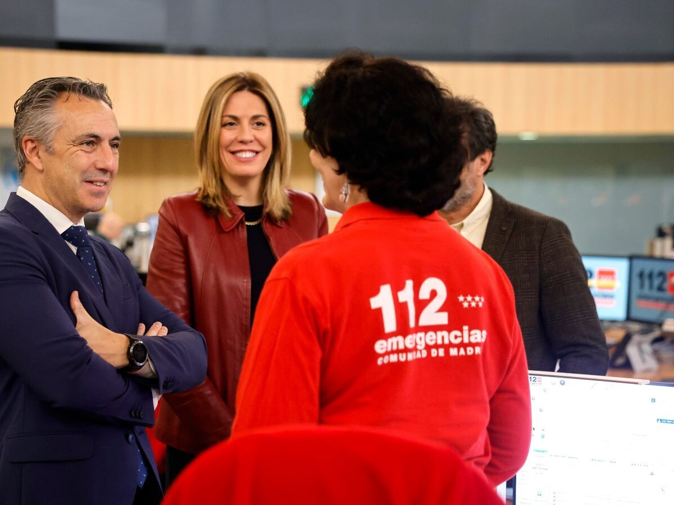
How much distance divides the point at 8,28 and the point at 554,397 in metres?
7.53

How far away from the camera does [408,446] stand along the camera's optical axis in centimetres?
63

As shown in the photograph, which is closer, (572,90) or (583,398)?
(583,398)

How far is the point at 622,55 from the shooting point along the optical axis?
8720 mm

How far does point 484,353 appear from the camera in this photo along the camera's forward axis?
1.15m

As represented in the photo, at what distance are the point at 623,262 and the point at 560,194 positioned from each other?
4702 mm

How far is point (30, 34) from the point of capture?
759 centimetres

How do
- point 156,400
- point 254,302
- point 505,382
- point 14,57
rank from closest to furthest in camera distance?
point 505,382
point 156,400
point 254,302
point 14,57

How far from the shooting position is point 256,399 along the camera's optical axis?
1.05 meters

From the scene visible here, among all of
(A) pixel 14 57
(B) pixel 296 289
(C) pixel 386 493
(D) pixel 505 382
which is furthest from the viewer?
(A) pixel 14 57

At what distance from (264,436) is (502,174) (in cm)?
904

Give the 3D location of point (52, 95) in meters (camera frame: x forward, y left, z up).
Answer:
(1.51, 0.56, 0.31)

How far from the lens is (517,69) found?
8384 mm

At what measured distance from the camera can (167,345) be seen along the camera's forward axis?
5.09ft

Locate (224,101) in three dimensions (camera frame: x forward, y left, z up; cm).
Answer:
(216, 32, 42)

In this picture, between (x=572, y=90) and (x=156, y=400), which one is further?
(x=572, y=90)

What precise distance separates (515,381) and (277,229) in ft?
3.46

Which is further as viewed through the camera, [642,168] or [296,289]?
[642,168]

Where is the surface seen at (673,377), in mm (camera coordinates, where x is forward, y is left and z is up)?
(3893, -1647, -613)

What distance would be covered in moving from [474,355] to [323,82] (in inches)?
17.6

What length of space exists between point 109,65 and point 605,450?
284 inches

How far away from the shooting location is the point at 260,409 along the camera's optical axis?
105 centimetres

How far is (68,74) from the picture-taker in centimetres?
755
